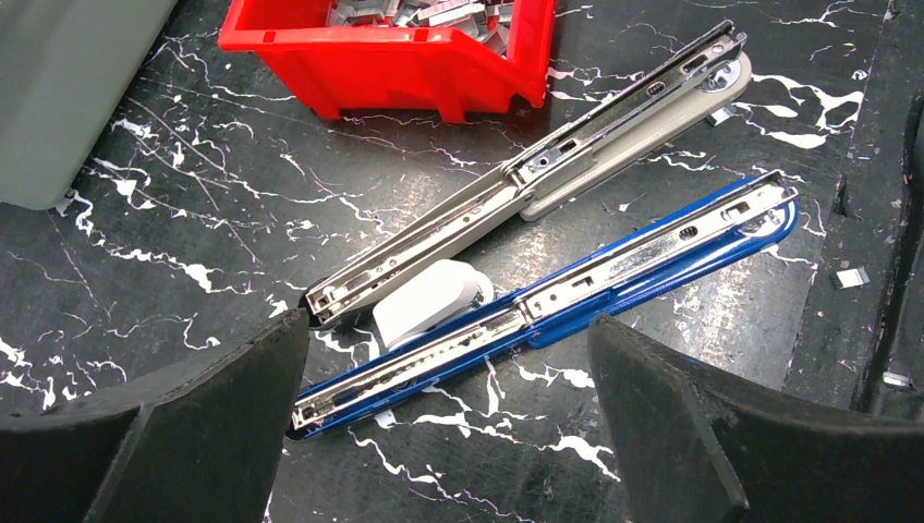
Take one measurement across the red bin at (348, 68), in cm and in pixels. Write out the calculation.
Actual size ≈ 16.5 cm
Opposite edges: (264, 61), (547, 61)
Apparent size = 547 - 264 = 283 px
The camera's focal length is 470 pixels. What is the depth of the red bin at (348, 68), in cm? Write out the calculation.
Depth = focal length · actual size / apparent size = 470 · 16.5 / 283 = 27.4 cm
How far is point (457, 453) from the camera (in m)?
0.249
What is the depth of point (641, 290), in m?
0.239
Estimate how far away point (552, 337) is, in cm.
24.6
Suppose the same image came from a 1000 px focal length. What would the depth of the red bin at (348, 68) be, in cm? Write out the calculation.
Depth = focal length · actual size / apparent size = 1000 · 16.5 / 283 = 58.3 cm
